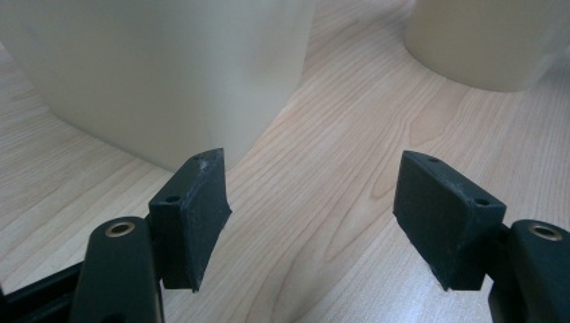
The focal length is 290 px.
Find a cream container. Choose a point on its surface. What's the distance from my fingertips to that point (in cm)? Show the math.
Where the fingertips would meet: pixel (309, 181), depth ≈ 11.4 cm
Cream container: pixel (155, 74), depth ≈ 11.7 cm
Forward = object depth - fingertip depth = 11.7 - 11.4 = 0.3 cm
Right of the fingertips ≈ -6.2 cm
Down from the fingertips ≈ -4.3 cm
Distance = √(forward² + right² + down²) = √(0.3² + (-6.2)² + (-4.3)²) = 7.6 cm
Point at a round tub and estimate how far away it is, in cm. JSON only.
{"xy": [484, 41], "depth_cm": 23.2}
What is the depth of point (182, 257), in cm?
7.2
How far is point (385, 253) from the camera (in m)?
0.148
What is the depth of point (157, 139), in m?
0.149
